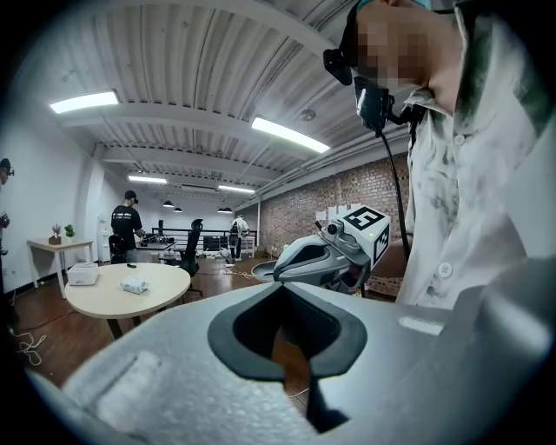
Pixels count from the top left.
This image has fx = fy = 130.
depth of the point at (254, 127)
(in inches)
53.7
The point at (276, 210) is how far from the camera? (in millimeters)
4661
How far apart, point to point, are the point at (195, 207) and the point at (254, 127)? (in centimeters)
481.0
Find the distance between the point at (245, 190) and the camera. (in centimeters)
421.5
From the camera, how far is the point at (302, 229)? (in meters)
3.490
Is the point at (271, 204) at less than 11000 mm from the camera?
yes
